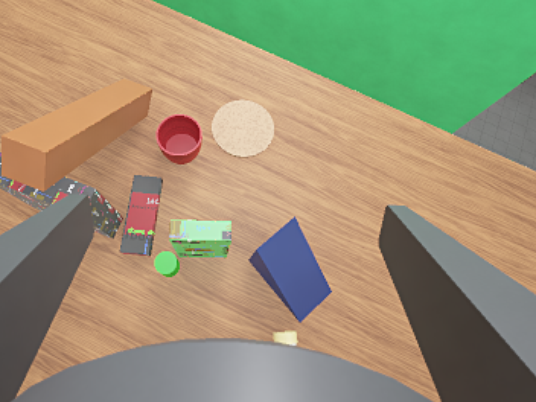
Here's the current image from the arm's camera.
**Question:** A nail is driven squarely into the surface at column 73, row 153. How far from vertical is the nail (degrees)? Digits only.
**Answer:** 90

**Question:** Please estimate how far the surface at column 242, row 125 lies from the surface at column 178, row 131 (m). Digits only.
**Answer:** 0.10

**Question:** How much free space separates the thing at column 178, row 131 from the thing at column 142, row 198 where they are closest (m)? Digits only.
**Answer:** 0.03

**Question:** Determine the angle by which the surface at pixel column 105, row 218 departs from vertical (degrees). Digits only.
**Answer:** 0

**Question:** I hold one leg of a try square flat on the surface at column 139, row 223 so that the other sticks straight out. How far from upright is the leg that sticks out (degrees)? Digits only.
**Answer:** 0

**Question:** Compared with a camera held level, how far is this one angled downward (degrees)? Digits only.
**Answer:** 73

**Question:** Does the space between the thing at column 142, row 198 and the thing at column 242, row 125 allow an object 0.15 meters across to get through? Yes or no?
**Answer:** No.

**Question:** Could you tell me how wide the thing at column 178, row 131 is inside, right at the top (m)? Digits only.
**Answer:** 0.06

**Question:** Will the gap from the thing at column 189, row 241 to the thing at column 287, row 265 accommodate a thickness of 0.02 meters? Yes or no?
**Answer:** Yes.

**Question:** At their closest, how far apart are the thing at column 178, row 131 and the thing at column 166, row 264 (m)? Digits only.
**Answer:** 0.14

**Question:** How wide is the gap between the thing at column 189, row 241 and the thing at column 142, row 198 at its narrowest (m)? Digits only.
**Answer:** 0.04

